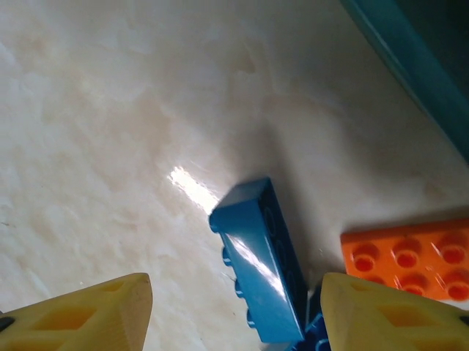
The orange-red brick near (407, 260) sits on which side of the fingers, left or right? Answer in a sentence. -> The orange-red brick near (407, 260) lies to the gripper's right.
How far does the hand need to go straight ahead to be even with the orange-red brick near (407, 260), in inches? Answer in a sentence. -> The forward offset of the orange-red brick near (407, 260) from the gripper's fingertips along the gripper's pointing direction is 0.8 in.
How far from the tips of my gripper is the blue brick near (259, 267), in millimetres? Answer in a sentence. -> The straight-line distance between the gripper tips and the blue brick near (259, 267) is 21 mm.
